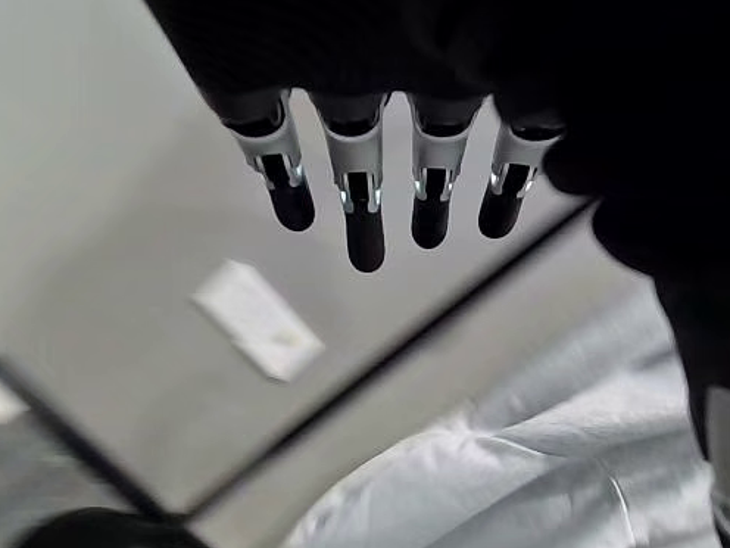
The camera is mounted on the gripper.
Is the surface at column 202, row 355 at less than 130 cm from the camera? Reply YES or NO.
YES
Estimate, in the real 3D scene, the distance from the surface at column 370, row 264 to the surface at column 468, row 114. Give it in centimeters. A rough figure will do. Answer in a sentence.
Going straight from the surface at column 370, row 264 to the surface at column 468, row 114 covers 8 cm.
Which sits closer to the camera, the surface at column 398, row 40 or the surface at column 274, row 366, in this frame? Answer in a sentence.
Of the surface at column 398, row 40 and the surface at column 274, row 366, the one in front from the camera's view is the surface at column 398, row 40.
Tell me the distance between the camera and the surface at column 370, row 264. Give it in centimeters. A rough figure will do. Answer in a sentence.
The camera sees the surface at column 370, row 264 at a depth of 19 cm.
